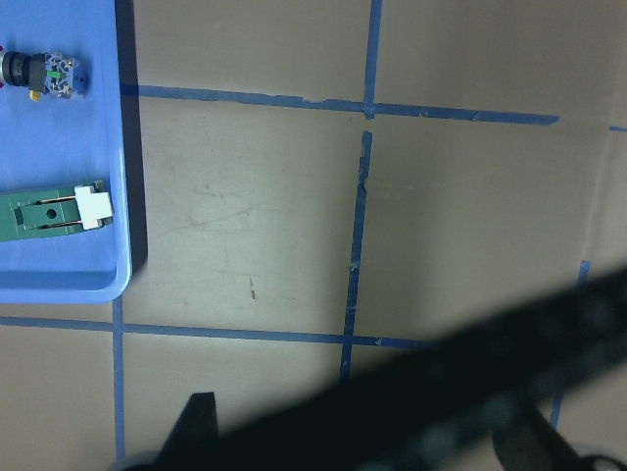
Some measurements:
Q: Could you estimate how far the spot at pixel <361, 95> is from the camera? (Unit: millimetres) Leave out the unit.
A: 428
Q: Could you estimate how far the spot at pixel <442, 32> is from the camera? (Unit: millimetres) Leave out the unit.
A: 417
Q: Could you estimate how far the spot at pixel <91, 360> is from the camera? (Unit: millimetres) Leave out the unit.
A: 479
